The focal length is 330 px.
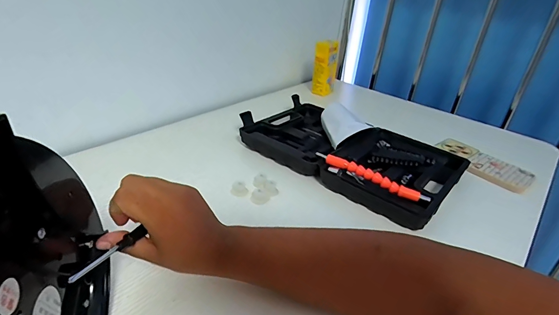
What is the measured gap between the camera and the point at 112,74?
110.7 cm

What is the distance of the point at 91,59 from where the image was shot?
1.10 metres

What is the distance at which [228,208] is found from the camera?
0.57 meters

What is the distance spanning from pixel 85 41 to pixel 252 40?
1.787ft

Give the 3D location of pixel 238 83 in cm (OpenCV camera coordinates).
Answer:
(-13.4, -23.9, 108.3)

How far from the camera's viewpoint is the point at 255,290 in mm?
313

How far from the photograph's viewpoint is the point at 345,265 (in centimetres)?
29.2

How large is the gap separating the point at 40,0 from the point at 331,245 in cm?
118.3

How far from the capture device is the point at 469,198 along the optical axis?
0.57 metres

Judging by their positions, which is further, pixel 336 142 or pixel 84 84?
pixel 84 84

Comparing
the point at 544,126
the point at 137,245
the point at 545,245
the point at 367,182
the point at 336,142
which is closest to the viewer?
the point at 137,245

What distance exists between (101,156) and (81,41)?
68.4 centimetres

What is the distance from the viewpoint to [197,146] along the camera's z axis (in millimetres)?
615

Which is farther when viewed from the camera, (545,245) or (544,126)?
(544,126)

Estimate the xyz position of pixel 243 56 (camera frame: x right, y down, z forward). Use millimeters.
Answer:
(-116, -322, 1064)

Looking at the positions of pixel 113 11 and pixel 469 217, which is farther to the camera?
pixel 113 11

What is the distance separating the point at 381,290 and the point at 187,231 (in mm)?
173

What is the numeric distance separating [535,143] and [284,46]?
27.25 inches

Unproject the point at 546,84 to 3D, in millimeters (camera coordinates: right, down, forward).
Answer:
(710, -194, 886)

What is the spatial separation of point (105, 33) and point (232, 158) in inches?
31.89

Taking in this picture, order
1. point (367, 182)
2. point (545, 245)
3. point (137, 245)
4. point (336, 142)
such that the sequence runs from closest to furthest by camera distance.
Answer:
1. point (137, 245)
2. point (367, 182)
3. point (336, 142)
4. point (545, 245)

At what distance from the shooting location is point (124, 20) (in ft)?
3.68

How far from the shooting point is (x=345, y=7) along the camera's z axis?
1007 mm
